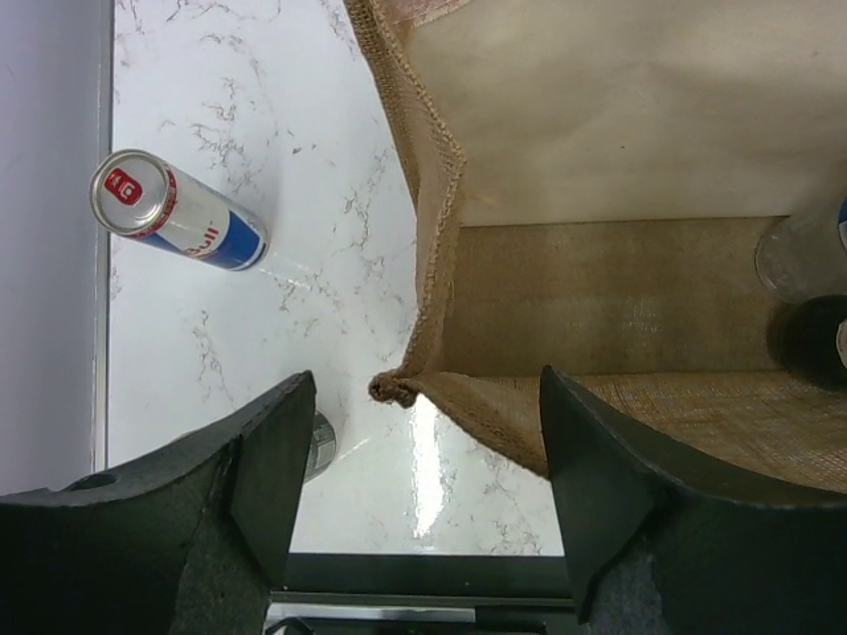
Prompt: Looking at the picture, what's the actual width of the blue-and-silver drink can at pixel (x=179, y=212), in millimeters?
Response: 50 millimeters.

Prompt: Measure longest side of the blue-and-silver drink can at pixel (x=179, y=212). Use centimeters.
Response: 13.3 centimeters.

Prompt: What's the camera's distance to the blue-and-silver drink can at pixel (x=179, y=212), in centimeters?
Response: 31.0 centimeters.

